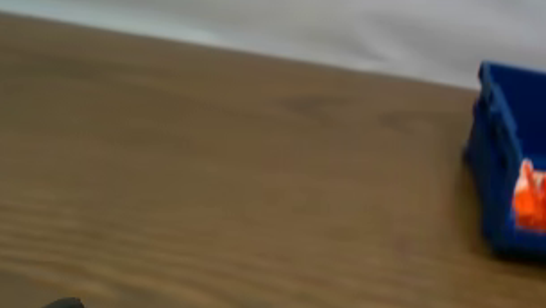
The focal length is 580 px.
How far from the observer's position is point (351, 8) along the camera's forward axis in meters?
0.578

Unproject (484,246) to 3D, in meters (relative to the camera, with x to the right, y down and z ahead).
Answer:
(0.147, 0.064, 0.390)

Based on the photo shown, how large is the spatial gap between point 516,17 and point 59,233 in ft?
1.474

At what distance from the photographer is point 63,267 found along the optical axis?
348mm

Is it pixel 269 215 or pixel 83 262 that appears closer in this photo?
pixel 83 262

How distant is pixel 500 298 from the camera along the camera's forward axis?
350 millimetres

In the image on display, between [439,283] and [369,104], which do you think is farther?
[369,104]

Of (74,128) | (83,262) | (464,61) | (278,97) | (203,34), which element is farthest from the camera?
(203,34)

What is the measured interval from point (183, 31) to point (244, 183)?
25.9 cm

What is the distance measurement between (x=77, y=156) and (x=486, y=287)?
0.297m

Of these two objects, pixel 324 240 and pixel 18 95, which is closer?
pixel 324 240

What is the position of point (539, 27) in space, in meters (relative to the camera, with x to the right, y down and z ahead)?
(0.270, -0.128, 0.550)

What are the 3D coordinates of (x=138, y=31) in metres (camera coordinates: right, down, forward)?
(-0.139, -0.131, 0.639)

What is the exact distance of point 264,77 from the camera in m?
0.580

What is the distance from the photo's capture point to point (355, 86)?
0.585m

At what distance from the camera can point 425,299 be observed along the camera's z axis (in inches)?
13.56

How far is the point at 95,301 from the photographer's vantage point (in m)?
0.330

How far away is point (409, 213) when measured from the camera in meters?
0.414

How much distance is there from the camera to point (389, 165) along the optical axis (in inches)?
18.34

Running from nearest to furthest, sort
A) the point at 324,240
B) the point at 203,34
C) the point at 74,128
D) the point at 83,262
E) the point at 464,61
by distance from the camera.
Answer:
the point at 83,262 → the point at 324,240 → the point at 74,128 → the point at 464,61 → the point at 203,34

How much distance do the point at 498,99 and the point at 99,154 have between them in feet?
0.958

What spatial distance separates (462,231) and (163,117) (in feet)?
0.846

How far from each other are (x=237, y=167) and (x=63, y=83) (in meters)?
0.189
